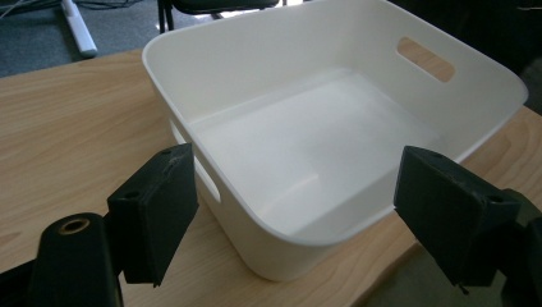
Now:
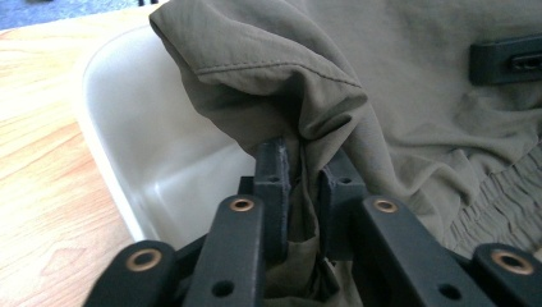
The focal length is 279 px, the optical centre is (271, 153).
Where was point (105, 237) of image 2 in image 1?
hidden
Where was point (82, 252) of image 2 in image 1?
hidden
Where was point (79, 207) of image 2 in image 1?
[132, 158]
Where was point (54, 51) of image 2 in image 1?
[113, 71]
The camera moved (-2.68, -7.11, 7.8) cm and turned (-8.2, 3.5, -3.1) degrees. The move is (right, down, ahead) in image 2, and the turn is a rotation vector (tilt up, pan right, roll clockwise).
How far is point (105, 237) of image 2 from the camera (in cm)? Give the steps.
Same point in image 1: hidden, so can't triangulate
Depth: about 15.9 cm
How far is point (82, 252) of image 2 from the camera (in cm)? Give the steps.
Same point in image 1: hidden, so can't triangulate
Depth: about 15.3 cm
